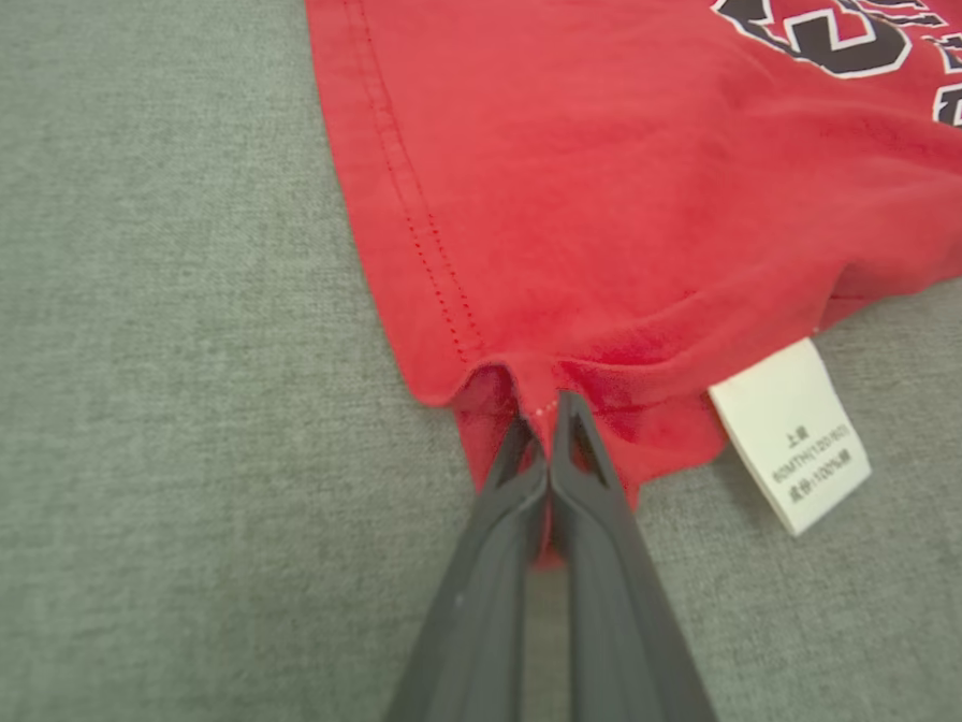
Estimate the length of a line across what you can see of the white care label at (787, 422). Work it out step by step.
Real span ≈ 3.1 cm
Edges: (758, 365), (832, 507)
Span in the image = √((832 − 758)² + (507 − 365)²) = 160 px
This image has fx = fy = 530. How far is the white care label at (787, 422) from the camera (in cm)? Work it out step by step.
Depth = focal length × real span ÷ span in the image = 530 × 3.1 ÷ 160 = 10.3 cm
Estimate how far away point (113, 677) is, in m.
0.076
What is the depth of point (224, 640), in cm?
8.0
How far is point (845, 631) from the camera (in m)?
0.099
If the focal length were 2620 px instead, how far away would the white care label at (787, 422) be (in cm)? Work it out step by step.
Depth = focal length × real span ÷ span in the image = 2620 × 3.1 ÷ 160 = 50.8 cm
